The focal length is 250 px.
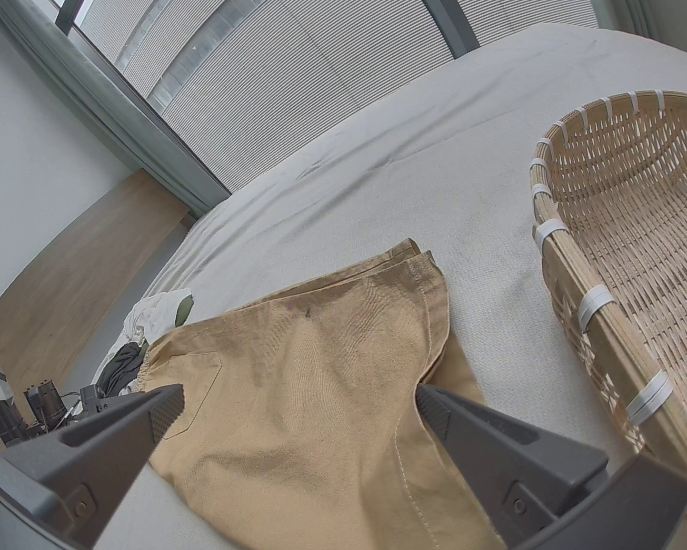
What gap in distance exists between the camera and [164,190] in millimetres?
1127

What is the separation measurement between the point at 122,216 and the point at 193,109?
0.66m

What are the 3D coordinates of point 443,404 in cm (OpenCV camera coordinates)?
(3.6, 4.5, 8.0)

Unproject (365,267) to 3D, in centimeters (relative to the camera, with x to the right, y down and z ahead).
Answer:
(2.1, -0.7, 23.3)

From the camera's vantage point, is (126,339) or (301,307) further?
(126,339)

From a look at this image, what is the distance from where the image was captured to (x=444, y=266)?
0.687 ft

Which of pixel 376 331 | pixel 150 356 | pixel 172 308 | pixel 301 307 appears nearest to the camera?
pixel 376 331

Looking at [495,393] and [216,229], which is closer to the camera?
[495,393]

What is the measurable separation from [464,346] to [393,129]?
49.1 centimetres

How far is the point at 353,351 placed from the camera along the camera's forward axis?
0.18m

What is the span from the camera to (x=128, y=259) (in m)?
0.86

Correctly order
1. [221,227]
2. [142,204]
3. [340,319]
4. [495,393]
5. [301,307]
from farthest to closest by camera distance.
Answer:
[142,204], [221,227], [301,307], [340,319], [495,393]

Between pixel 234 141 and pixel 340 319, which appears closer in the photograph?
pixel 340 319

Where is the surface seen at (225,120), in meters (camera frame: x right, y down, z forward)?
(-0.564, -0.774, 1.004)

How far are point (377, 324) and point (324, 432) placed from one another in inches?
3.31

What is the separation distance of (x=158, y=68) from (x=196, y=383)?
1.49 m

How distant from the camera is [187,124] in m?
1.00

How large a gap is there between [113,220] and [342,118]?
1191 millimetres

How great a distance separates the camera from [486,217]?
8.54 inches

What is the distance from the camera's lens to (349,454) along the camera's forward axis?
0.457ft

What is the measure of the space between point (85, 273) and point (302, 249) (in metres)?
1.04

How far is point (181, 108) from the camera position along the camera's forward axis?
3.089 ft

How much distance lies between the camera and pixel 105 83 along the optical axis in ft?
2.12
